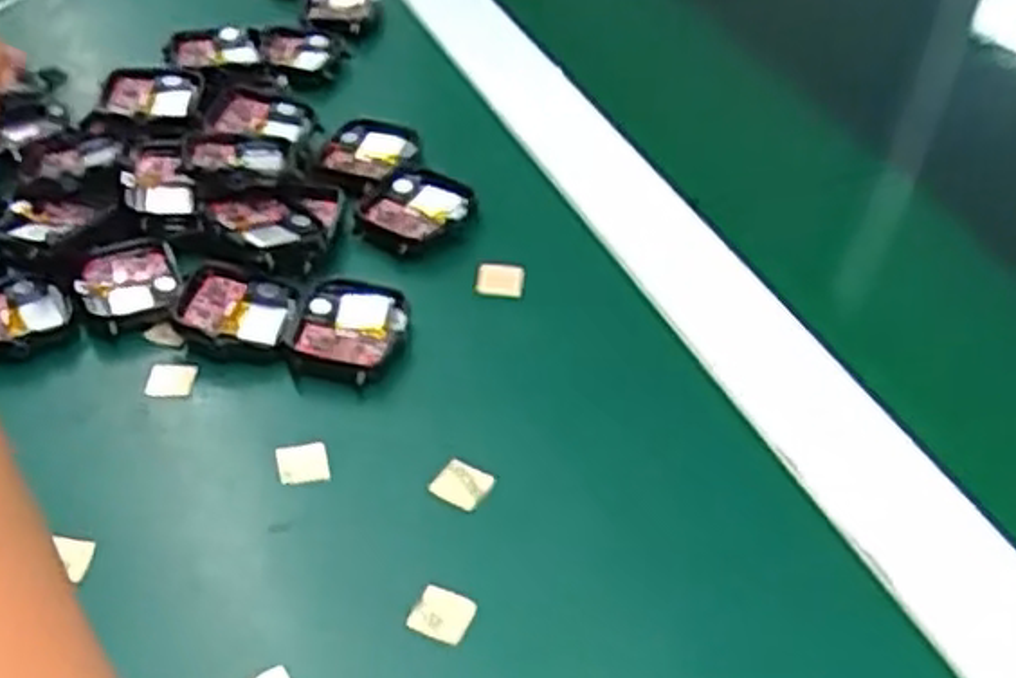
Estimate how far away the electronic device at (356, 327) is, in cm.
39.0
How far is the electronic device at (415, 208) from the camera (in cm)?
43.7
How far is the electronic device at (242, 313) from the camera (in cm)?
39.7
